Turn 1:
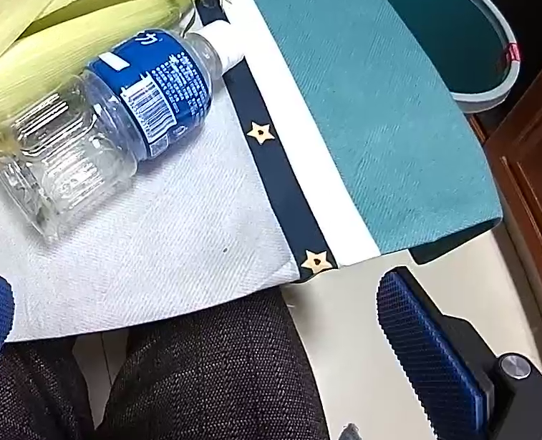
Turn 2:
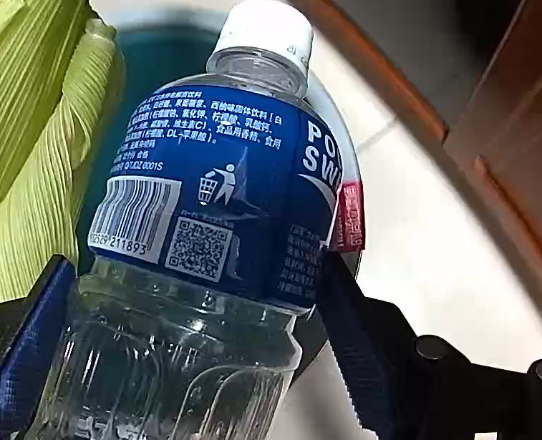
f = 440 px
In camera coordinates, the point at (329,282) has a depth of 10.4 cm.
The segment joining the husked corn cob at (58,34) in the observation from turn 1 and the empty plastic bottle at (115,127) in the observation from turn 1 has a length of 7.3 cm.
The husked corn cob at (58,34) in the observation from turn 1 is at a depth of 20.7 cm.
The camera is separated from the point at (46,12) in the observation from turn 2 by 9.5 cm.
